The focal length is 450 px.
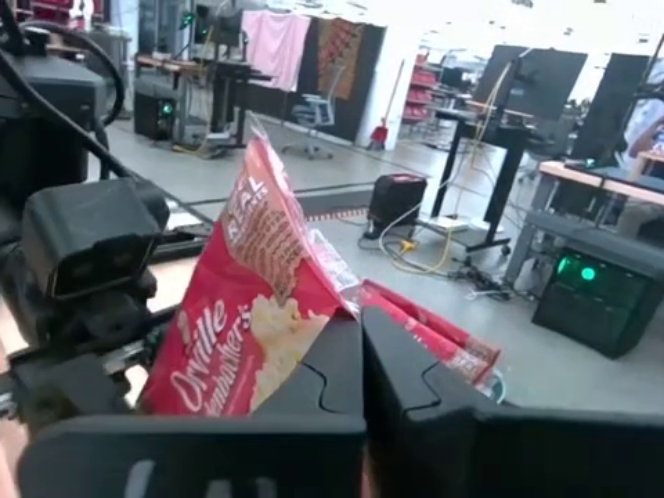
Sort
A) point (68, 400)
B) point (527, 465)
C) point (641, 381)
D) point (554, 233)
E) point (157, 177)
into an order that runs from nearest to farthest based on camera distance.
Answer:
1. point (527, 465)
2. point (68, 400)
3. point (641, 381)
4. point (554, 233)
5. point (157, 177)

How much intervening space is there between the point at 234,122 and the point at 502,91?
9.977 ft

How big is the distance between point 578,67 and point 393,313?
111.51 inches

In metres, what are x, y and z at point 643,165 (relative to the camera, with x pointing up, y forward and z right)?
(0.453, 2.491, 1.684)

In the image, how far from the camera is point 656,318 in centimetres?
294.6

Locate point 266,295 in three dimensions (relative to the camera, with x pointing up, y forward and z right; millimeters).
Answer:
(-13, 124, -18)

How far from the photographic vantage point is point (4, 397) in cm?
18.2

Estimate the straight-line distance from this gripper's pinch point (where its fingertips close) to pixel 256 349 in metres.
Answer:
0.03

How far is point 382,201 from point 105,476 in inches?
135.94

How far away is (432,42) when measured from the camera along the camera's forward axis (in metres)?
5.23

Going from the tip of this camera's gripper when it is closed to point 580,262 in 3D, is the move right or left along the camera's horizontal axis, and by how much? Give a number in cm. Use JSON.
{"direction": "right", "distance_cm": 131.2}

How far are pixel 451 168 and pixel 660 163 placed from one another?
53.83 inches

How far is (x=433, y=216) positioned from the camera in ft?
12.19

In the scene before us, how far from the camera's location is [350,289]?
0.11 metres

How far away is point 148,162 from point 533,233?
3271mm

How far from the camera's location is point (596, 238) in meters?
2.46

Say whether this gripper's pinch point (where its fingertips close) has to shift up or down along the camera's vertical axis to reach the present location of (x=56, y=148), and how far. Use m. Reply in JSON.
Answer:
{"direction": "up", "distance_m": 0.071}

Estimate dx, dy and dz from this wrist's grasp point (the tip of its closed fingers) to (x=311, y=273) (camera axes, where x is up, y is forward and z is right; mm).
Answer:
(13, 2, -10)

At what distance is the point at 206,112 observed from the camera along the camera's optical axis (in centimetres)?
489.2

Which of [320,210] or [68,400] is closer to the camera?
[68,400]

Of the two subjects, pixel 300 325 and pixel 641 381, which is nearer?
pixel 300 325

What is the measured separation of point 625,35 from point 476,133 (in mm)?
1728

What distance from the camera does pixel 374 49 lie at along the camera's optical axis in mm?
5285

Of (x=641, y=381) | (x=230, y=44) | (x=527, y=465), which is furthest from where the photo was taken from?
(x=230, y=44)

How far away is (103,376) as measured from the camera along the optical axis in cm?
18.4

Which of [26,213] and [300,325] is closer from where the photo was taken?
[300,325]

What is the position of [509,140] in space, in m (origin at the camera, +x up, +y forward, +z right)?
(0.716, 3.005, 1.167)
